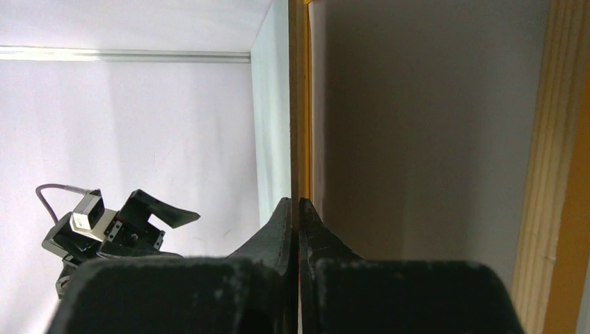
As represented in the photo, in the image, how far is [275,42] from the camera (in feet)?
2.043

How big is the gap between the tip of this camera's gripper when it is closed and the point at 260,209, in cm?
90.8

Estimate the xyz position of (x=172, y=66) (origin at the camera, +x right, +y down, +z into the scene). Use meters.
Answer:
(-0.409, -0.335, 0.977)

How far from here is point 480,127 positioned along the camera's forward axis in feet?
0.530

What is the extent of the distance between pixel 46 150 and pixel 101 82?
26.8cm

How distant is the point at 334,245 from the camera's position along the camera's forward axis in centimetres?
8.6

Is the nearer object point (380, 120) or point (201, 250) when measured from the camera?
point (380, 120)

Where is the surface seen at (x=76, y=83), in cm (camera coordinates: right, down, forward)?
(-68.4, -26.2, 91.7)

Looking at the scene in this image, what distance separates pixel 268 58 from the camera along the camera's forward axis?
2.352ft

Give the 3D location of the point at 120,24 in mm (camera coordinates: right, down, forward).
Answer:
(-426, -347, 714)

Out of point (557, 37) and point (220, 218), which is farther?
point (220, 218)

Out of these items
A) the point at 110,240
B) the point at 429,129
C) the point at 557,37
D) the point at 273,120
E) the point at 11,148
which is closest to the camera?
the point at 557,37

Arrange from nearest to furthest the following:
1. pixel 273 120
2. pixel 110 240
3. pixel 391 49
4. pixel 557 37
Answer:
1. pixel 557 37
2. pixel 391 49
3. pixel 110 240
4. pixel 273 120

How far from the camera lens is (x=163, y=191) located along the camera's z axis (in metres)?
1.011

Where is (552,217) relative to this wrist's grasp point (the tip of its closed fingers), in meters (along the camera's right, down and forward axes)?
(0.094, 0.001, -0.040)

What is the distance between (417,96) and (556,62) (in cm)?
11.6

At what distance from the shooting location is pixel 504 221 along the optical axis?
0.148m

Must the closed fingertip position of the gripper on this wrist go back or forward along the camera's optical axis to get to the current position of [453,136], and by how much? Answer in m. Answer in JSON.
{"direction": "forward", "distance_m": 0.034}

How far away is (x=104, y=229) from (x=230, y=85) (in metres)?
0.670

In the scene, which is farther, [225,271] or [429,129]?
[429,129]

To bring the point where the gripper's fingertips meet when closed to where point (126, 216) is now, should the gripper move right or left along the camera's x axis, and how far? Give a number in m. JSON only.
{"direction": "left", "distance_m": 0.296}

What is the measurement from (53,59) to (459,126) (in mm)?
1143

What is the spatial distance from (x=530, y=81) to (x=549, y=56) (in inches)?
1.11

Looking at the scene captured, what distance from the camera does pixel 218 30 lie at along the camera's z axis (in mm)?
785

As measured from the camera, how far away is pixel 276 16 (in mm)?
601

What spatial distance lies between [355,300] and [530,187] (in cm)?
12.0

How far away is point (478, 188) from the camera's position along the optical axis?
165 mm
